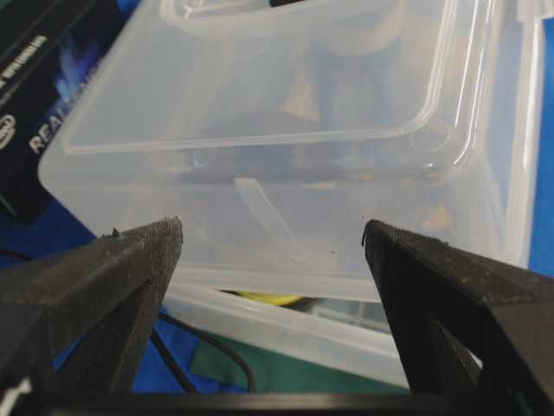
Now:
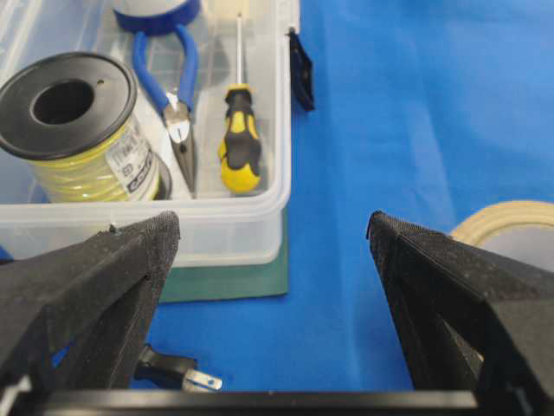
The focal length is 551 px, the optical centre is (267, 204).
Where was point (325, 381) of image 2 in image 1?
out of view
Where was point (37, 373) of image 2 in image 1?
on the gripper
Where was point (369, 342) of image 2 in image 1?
out of view
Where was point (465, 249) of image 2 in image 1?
on the gripper
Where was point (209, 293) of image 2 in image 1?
out of view
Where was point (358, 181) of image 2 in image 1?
hidden
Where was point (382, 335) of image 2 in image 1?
out of view
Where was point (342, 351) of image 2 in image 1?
out of view
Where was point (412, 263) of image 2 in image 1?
on the gripper
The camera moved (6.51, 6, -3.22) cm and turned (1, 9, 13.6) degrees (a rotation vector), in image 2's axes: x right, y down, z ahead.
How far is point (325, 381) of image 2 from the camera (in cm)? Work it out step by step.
In image 1: out of view, so can't triangulate
Depth by eye ≈ 29.6 cm
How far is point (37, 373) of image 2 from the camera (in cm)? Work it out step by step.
In image 1: it moves with the camera, so can't triangulate
Depth by eye ≈ 8.9 cm
